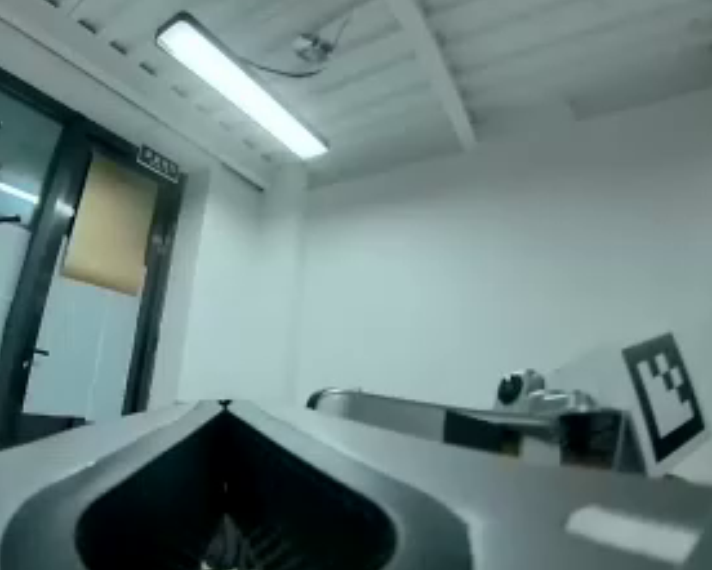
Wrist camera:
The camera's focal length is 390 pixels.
The scene depth at pixel (x=481, y=158) is 2.62 meters.
Between pixel (x=91, y=9) and pixel (x=390, y=375), the nearer to the camera turns out to be pixel (x=91, y=9).
From the lens, pixel (x=259, y=313) is about 2.81 meters away.
The real-world distance between pixel (x=589, y=269) and pixel (x=390, y=375) is approximately 1.30 meters.
The straight-line distance between pixel (x=91, y=9) and pixel (x=168, y=137) is 0.99 meters.
From the lens, pixel (x=168, y=137) is about 2.27 meters away.
Pixel (x=55, y=135) has a depth from the camera of 1.82 meters.
The range from the camera to pixel (x=589, y=269) is 2.22 meters.
